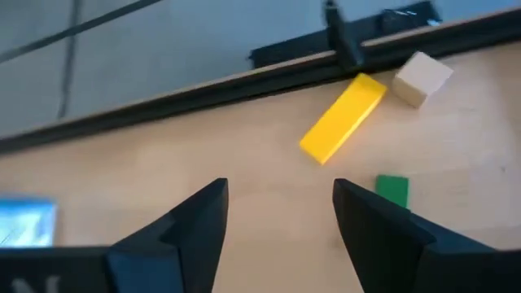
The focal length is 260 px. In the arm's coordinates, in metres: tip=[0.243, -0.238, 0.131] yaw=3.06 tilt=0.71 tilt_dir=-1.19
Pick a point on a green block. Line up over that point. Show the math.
Green block: pixel (392, 193)
Spot straight below the gripper: (326, 203)
Error right in the image ≈ 0.054 m
Error up in the image ≈ 0.006 m
Image right, in the arm's axes = (cos(yaw), sin(yaw)) = (cos(3.06), sin(3.06)) = (-0.997, 0.082)
Image up, in the arm's axes = (-sin(yaw), cos(yaw)) = (-0.082, -0.997)
Move = error right × image right + error up × image up = 0.054 × (-0.997, 0.082) + 0.006 × (-0.082, -0.997) = (-0.054, -0.002) m
Target = tip + move = (0.243, -0.238) + (-0.054, -0.002) = (0.189, -0.240) m
Distance to move = √((-0.054)² + (-0.002)²) = 0.054 m
Already lined up (within 0.02 m)? 0.054 ≥ 0.02, so no
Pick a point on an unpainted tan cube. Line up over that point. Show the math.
Unpainted tan cube: pixel (422, 78)
Spot straight below the gripper: (326, 203)
Error right in the image ≈ 0.087 m
Error up in the image ≈ 0.097 m
Image right, in the arm's axes = (cos(yaw), sin(yaw)) = (cos(3.06), sin(3.06)) = (-0.997, 0.082)
Image up, in the arm's axes = (-sin(yaw), cos(yaw)) = (-0.082, -0.997)
Move = error right × image right + error up × image up = 0.087 × (-0.997, 0.082) + 0.097 × (-0.082, -0.997) = (-0.095, -0.090) m
Target = tip + move = (0.243, -0.238) + (-0.095, -0.090) = (0.148, -0.328) m
Distance to move = √((-0.095)² + (-0.090)²) = 0.131 m
Already lined up (within 0.02 m)? 0.131 ≥ 0.02, so no
